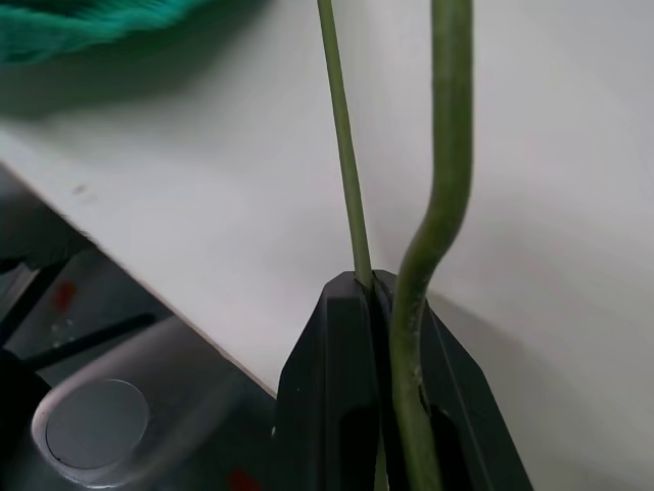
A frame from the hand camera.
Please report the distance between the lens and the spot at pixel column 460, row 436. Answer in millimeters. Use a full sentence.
Relative to the camera, the spot at pixel column 460, row 436 sits at a depth of 58 millimeters.

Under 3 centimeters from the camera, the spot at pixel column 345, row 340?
no

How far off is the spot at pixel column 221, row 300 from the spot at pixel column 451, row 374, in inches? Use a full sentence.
distance from the spot at pixel column 451, row 374 to the spot at pixel column 221, row 300 is roughly 2.9 inches

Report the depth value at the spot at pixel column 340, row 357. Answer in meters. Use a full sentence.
Seen from the camera, the spot at pixel column 340, row 357 lies at a depth of 0.064 meters.

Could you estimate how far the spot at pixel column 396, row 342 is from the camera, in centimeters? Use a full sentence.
From where the picture was taken, the spot at pixel column 396, row 342 is about 6.4 centimeters away.

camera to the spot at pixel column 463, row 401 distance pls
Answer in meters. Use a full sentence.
The estimated depth of the spot at pixel column 463, row 401 from the camera is 0.061 meters.

